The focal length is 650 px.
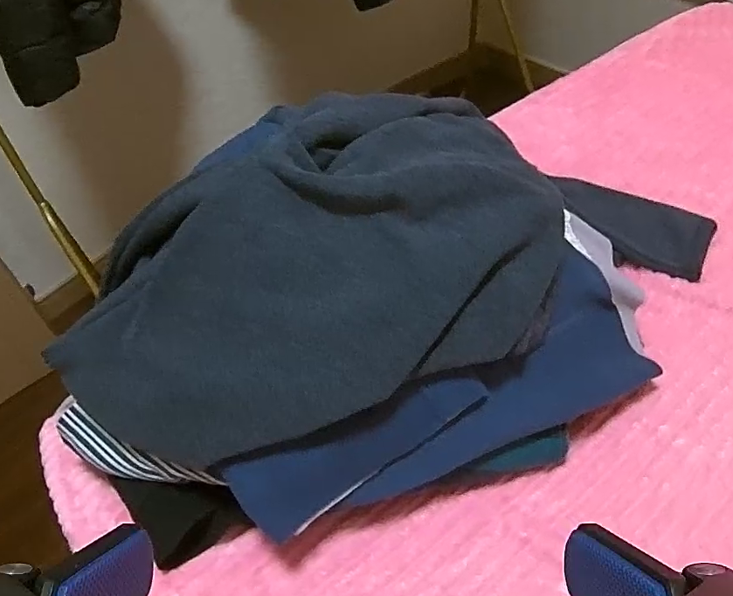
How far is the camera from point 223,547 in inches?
20.80

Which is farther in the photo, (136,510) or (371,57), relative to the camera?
(371,57)

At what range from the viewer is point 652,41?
3.467 ft

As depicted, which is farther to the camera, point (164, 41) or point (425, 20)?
point (425, 20)

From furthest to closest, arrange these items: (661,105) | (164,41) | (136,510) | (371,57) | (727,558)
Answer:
(371,57) → (164,41) → (661,105) → (136,510) → (727,558)

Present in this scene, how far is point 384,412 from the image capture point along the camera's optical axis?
0.474 m

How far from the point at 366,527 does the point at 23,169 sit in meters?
1.039

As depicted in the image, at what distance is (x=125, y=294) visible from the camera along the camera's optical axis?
54.0cm

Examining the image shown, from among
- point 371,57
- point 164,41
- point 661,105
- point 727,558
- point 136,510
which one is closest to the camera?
point 727,558

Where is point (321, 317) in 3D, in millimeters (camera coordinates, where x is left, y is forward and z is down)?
(33, 476, 14)

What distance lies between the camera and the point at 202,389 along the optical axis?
0.486 meters

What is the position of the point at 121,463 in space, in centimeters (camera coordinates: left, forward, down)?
(22.5, 55.8, 14.8)

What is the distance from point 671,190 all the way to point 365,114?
1.448 feet

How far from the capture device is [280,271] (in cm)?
48.5

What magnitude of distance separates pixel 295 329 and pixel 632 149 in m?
0.586

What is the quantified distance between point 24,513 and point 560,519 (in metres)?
1.195

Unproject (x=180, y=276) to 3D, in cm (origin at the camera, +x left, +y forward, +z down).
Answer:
(14.6, 50.3, -1.9)

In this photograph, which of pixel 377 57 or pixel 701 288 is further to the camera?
pixel 377 57

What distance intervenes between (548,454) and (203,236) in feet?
1.064

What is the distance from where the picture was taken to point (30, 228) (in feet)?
4.613

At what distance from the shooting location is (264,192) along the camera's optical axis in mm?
489

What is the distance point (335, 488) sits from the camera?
463 mm

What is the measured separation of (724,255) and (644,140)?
246 mm
